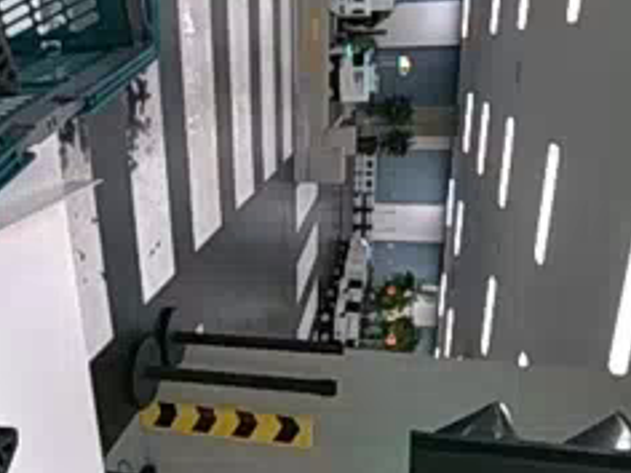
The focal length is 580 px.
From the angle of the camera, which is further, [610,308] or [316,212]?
[316,212]

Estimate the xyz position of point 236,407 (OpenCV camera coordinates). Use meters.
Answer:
(-0.372, 0.800, 2.650)

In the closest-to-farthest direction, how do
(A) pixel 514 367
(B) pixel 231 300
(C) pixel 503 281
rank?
(A) pixel 514 367 → (B) pixel 231 300 → (C) pixel 503 281

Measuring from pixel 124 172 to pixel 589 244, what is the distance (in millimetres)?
4098

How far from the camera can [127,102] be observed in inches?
92.41

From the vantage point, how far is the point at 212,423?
8.374 ft

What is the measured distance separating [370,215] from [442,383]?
11.50m

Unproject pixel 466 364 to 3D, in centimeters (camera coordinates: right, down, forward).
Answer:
(76.3, 66.7, 309.5)

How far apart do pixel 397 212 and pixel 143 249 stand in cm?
1240.6

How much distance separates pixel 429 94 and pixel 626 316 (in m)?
10.51

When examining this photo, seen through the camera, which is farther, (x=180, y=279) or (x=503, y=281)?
(x=503, y=281)

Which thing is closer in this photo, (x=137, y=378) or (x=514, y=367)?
(x=137, y=378)

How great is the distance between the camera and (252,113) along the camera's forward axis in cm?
455.9

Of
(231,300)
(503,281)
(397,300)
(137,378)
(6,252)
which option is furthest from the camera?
(397,300)

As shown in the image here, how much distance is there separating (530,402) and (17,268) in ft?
8.84

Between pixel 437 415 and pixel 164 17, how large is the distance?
222.5 cm

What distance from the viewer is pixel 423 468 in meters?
1.72

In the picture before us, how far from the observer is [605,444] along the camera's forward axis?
179.5 cm

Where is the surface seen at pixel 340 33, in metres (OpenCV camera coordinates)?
(0.357, -3.215, 9.454)

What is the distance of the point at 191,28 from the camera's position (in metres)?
3.10

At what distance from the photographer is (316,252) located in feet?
29.67

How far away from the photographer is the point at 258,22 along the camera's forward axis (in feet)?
15.21

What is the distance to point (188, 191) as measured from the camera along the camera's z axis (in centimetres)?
312.4
